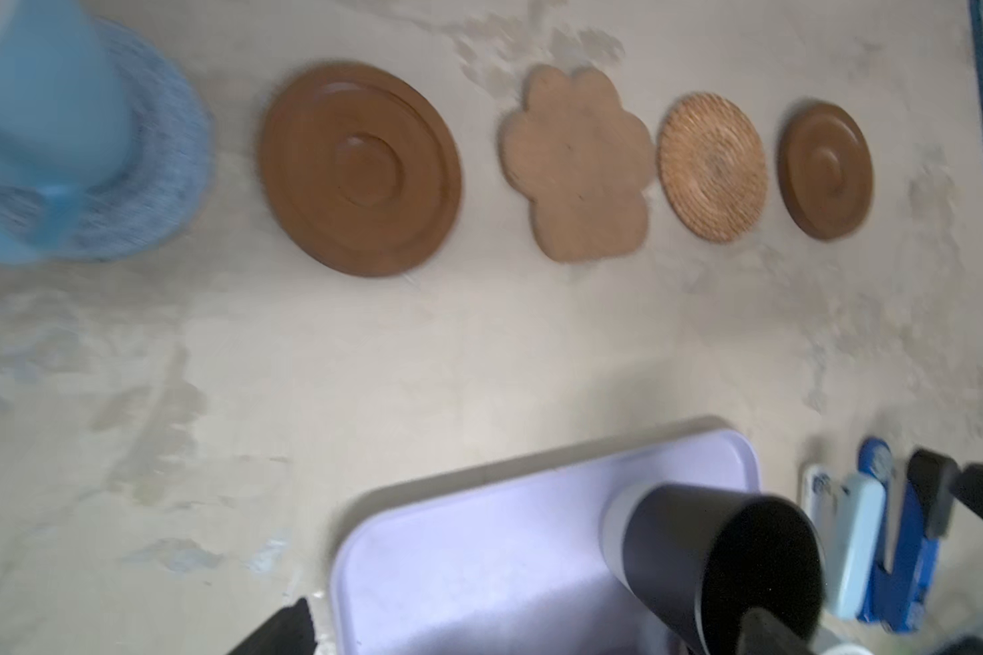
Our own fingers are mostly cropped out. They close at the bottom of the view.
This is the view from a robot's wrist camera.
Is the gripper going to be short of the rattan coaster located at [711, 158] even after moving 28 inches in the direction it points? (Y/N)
N
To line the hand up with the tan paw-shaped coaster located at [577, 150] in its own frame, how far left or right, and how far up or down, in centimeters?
right 4.1 centimeters, up 8.2 centimeters
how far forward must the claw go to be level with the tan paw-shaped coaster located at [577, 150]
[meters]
0.275 meters
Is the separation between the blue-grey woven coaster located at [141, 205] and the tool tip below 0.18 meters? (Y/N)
N
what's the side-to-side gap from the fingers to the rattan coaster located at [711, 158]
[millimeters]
right 150 millimeters
